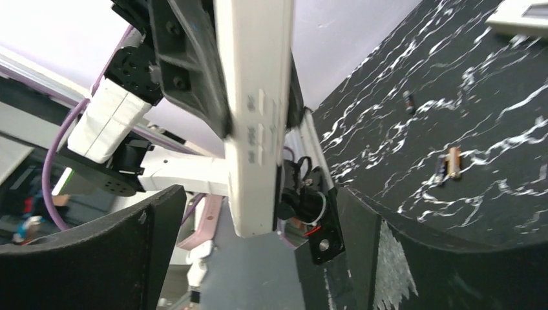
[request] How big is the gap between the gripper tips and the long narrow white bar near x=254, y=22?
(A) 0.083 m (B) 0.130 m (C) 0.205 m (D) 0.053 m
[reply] A
